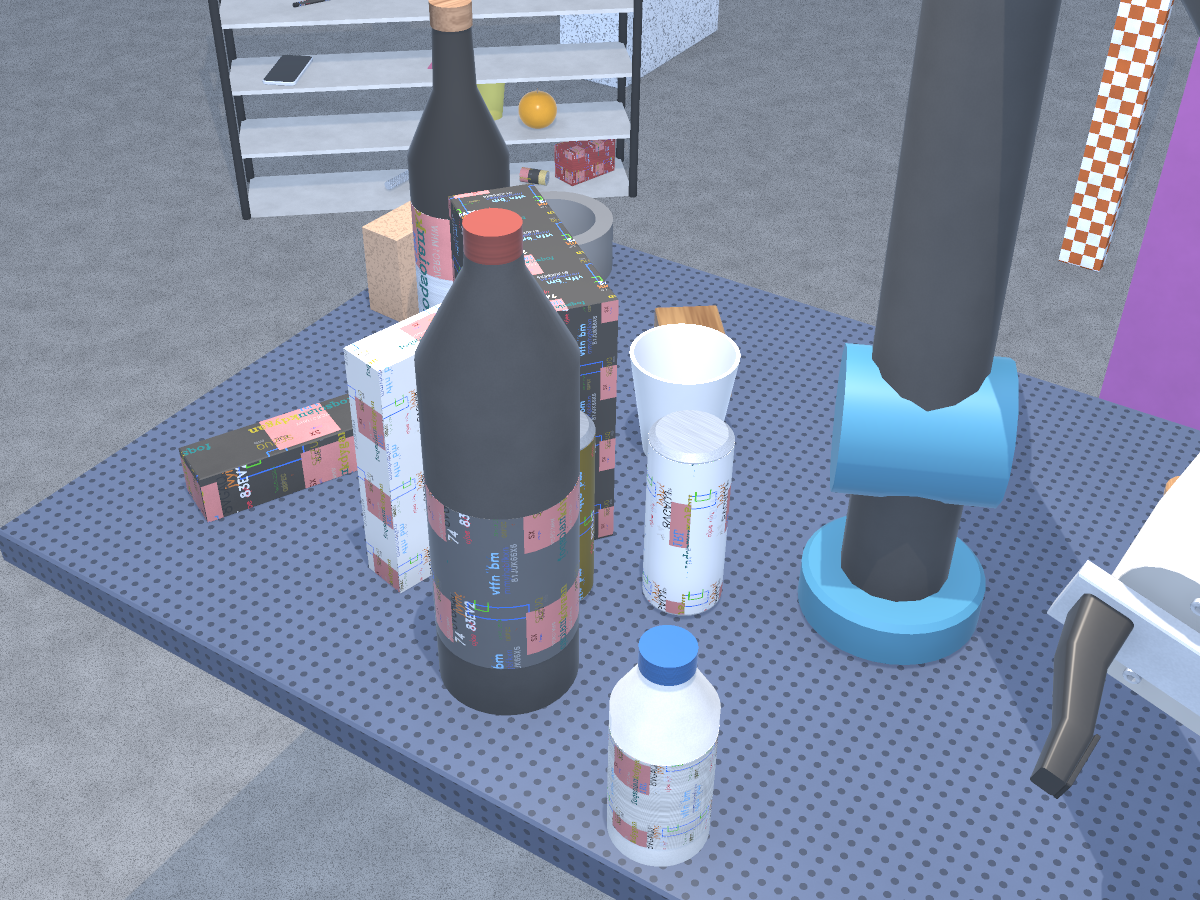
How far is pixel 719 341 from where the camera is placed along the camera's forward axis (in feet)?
3.40

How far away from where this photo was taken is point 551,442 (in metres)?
0.74

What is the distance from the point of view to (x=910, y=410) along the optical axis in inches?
31.41

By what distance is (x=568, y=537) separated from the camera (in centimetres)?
79.1

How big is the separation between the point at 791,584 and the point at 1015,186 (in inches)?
12.68

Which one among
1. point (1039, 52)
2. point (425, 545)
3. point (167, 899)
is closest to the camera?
point (1039, 52)

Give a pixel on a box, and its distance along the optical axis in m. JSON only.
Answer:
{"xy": [270, 458], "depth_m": 0.987}

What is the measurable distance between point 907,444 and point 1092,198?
2.22m

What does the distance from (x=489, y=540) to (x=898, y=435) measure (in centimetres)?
24.0

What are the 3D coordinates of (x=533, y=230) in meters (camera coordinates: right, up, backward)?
(-0.044, 0.146, -0.933)

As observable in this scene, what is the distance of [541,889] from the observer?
5.514 feet

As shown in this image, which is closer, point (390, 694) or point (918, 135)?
point (918, 135)

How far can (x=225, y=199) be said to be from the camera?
3.09m

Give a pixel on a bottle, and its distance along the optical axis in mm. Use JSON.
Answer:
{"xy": [501, 477], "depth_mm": 737}

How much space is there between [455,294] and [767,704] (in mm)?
329

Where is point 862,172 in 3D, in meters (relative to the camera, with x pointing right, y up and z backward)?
(0.607, 0.642, -3.235)

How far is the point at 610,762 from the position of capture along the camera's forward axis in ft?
2.43

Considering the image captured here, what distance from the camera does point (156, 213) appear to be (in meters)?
3.03

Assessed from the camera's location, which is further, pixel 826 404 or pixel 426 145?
pixel 826 404
